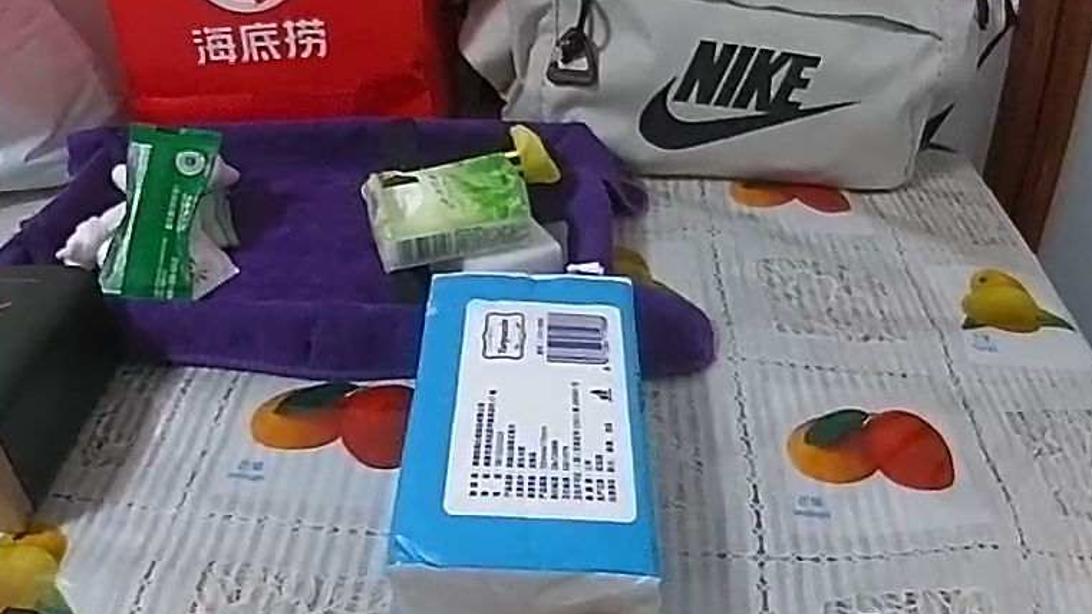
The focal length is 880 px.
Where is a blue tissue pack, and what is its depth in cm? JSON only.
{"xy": [524, 501], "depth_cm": 28.9}
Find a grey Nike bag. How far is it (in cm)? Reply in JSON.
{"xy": [739, 40], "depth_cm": 50.3}
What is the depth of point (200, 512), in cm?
36.9
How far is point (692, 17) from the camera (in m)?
0.503
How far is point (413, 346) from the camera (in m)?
0.417
